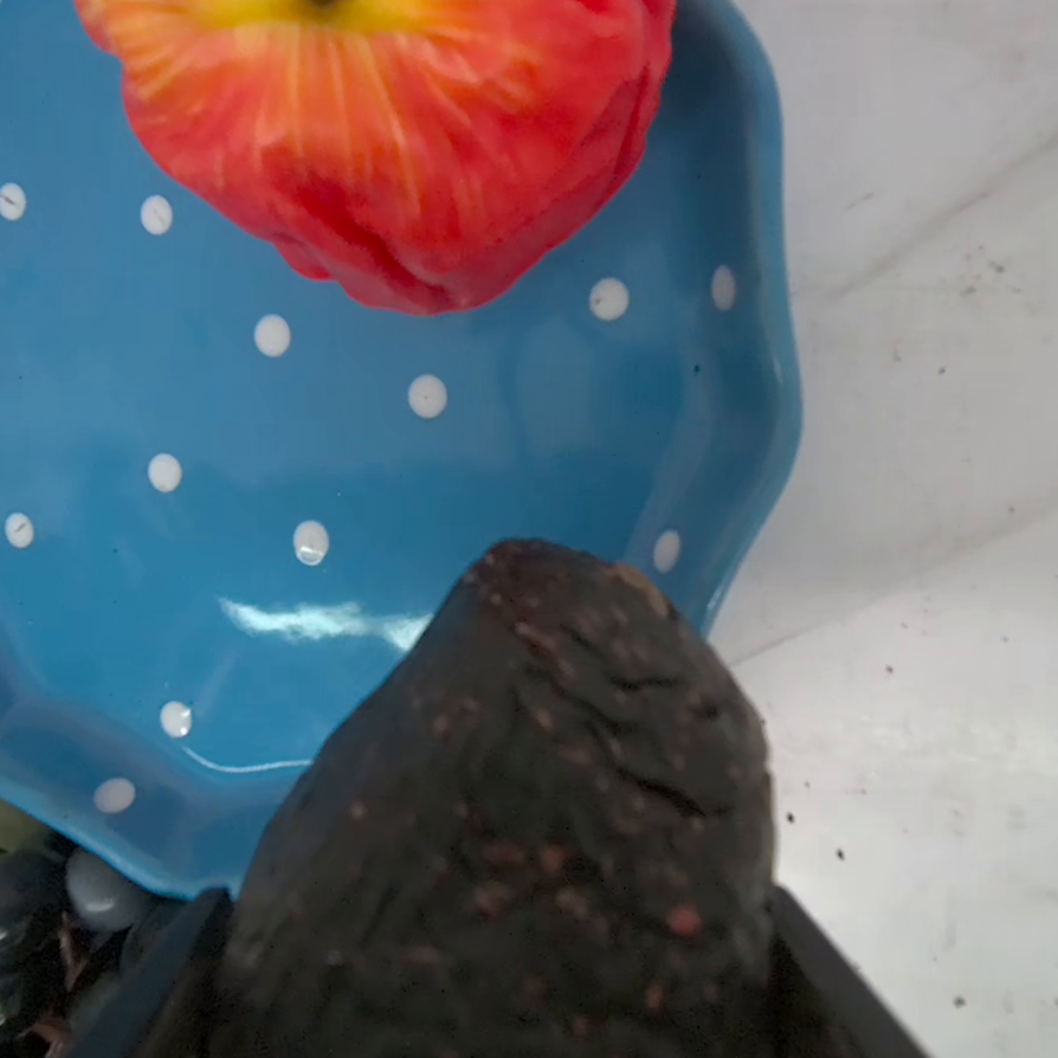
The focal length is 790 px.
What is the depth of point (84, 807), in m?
0.157
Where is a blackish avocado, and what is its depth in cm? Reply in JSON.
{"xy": [488, 1053], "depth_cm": 6.2}
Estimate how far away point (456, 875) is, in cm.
6.7
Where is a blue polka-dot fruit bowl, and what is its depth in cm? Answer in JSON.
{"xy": [156, 482], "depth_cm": 16.0}
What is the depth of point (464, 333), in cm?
14.3
